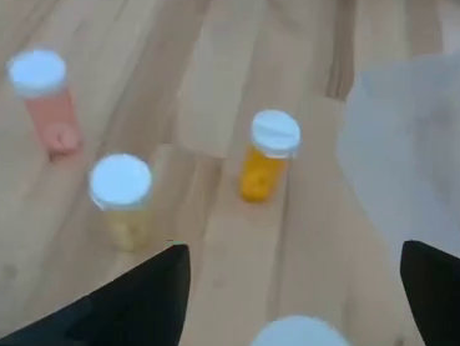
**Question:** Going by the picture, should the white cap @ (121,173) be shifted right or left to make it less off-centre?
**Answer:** Right

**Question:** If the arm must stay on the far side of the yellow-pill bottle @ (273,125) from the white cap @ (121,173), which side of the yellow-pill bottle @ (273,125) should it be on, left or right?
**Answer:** Right

